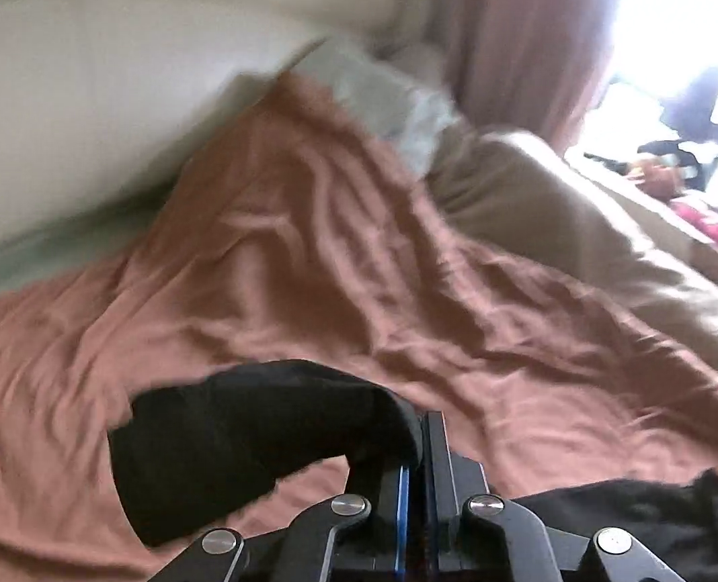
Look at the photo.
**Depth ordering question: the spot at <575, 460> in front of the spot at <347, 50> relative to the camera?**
yes

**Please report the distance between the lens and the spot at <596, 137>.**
156.4 centimetres

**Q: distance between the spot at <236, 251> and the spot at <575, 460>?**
51.3 centimetres

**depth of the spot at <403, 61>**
102.0 centimetres

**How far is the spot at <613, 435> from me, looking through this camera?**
47.7 centimetres

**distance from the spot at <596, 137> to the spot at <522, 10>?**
80.5 centimetres

